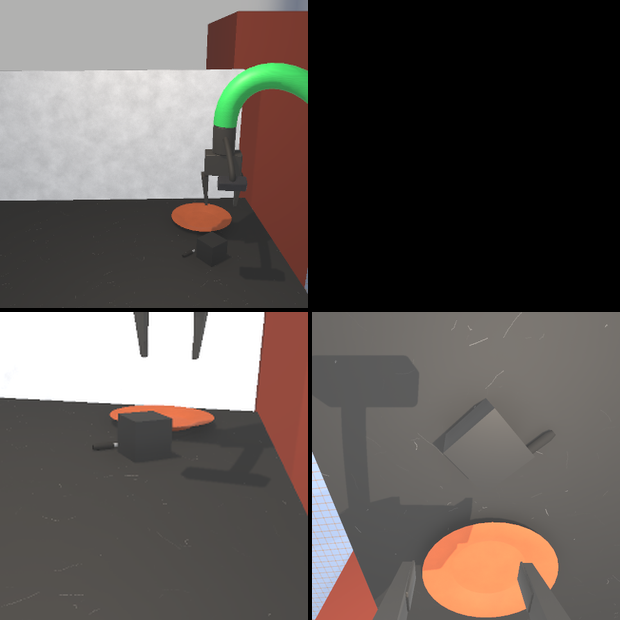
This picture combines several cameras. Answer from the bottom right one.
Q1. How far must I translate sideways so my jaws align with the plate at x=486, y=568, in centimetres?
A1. Something like 3.8cm to the right.

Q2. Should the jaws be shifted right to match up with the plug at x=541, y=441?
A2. yes

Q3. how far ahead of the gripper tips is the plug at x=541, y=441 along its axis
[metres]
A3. 0.117m or so.

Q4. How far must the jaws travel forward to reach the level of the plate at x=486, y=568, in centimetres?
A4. The plate at x=486, y=568 is 12.9cm ahead.

